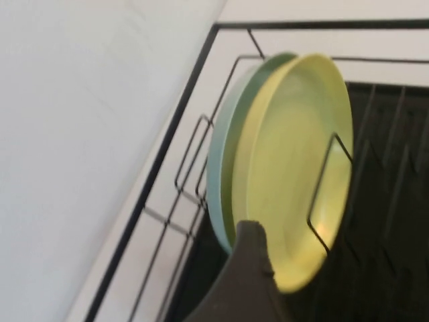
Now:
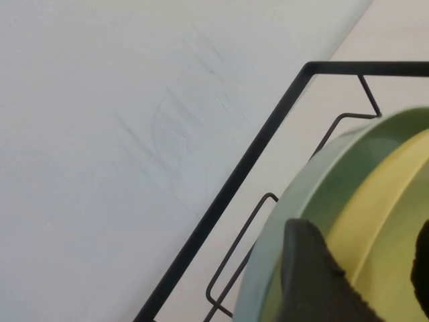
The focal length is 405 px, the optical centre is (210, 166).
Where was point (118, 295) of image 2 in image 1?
[98, 211]
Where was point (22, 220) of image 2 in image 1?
[21, 163]
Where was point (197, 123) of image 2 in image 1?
[138, 73]
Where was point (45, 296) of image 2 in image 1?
[46, 219]
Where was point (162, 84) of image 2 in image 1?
[108, 45]
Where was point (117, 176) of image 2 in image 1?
[85, 121]
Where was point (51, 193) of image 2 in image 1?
[39, 140]
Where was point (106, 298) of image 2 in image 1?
[91, 215]
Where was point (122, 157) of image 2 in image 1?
[87, 106]
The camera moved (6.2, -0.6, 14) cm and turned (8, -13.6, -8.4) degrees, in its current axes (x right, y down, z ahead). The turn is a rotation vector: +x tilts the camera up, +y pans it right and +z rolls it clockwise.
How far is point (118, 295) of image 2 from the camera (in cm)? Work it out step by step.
In image 1: (98, 211)
Lens distortion: small
Corrected for the turn = (98, 211) rotated by (-8, 13.6, 8.4) degrees = (186, 257)
Disparity in x = 186 - 118 = 68 px
Pixels from centre = 186 - 210 = -24 px
Depth = (focal length × move right - pixels from centre × move ahead) / disparity = (405 × 6.2 - (-24) × 14) / 68 = (2511 - (-336)) / 68 = 2847 / 68 = 41.9 cm
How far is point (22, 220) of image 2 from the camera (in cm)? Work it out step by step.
In image 1: (21, 163)
Lens distortion: small
Corrected for the turn = (21, 163) rotated by (-8, 13.6, 8.4) degrees = (126, 199)
Disparity in x = 126 - 22 = 104 px
Pixels from centre = 126 - 210 = -84 px
Depth = (focal length × move right - pixels from centre × move ahead) / disparity = (405 × 6.2 - (-84) × 14) / 104 = (2511 - (-1176)) / 104 = 3687 / 104 = 35.5 cm
